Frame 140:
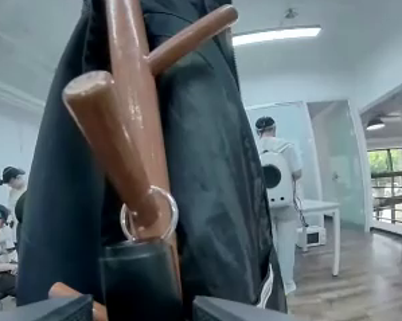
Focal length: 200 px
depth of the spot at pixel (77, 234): About 17.6 centimeters
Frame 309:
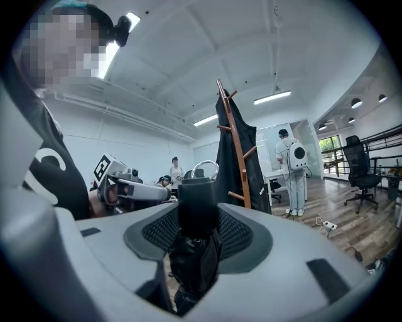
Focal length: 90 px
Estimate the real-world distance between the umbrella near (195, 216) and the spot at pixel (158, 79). About 325.9 centimeters
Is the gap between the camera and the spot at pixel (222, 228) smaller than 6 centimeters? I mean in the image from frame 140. No
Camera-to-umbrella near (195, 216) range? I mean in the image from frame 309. About 8.7 centimeters
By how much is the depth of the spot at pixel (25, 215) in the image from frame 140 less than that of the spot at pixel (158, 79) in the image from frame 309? 191.3 centimeters
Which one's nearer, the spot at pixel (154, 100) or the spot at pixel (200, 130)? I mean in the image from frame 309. The spot at pixel (154, 100)
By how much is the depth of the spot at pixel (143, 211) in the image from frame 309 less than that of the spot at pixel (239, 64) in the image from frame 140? 379.5 centimeters
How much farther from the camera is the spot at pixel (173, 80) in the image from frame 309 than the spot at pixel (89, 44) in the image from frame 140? 206.2 centimeters
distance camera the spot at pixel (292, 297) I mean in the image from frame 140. About 163.9 centimeters
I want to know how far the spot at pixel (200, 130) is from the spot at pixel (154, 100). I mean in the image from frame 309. About 249.3 centimeters
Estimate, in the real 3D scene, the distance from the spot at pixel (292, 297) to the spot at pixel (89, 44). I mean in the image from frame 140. About 222.8 centimeters
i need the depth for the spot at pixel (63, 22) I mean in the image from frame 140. About 228.5 centimeters
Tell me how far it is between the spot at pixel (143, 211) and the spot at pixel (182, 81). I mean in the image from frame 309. About 328.3 centimeters
